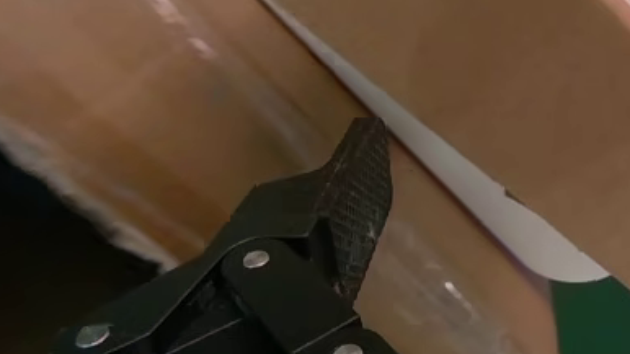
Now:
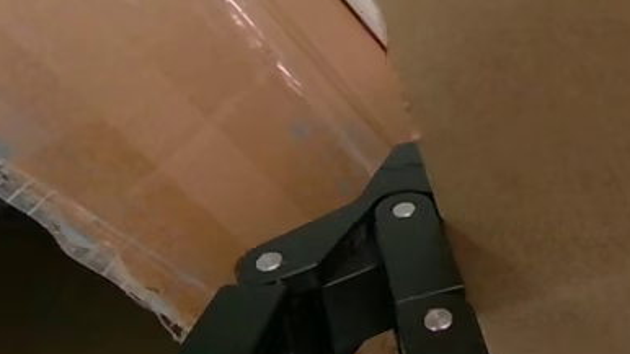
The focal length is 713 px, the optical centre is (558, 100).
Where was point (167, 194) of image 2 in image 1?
[100, 129]
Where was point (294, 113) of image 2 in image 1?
[209, 78]
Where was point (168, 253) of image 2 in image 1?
[104, 171]
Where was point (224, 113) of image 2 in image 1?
[146, 72]
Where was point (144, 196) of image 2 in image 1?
[81, 128]
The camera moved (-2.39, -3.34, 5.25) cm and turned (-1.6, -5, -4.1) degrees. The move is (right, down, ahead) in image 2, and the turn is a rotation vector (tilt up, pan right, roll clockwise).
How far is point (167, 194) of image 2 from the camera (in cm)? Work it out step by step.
In image 1: (100, 129)
Lens distortion: small
Without the rotation = (100, 129) rotated by (1.6, 5, 4.1) degrees = (183, 79)
Disparity in y = 79 − 194 = -115 px
Pixels from centre = 79 − 100 = -21 px
Depth = (focal length × move down − pixels from centre × move ahead) ÷ disparity = (713 × (-3.34) − (-21) × 5.25) ÷ (-115) = (-2381.42 − (-110.25)) ÷ (-115) = -2271.17 ÷ (-115) = 19.7 cm
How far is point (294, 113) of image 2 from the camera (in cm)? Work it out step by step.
In image 1: (209, 78)
Lens distortion: small
Without the rotation = (209, 78) rotated by (1.6, 5, 4.1) degrees = (286, 37)
Disparity in y = 37 − 113 = -76 px
Pixels from centre = 37 − 100 = -63 px
Depth = (focal length × move down − pixels from centre × move ahead) ÷ disparity = (713 × (-3.34) − (-63) × 5.25) ÷ (-76) = (-2381.42 − (-330.75)) ÷ (-76) = -2050.67 ÷ (-76) = 27.0 cm
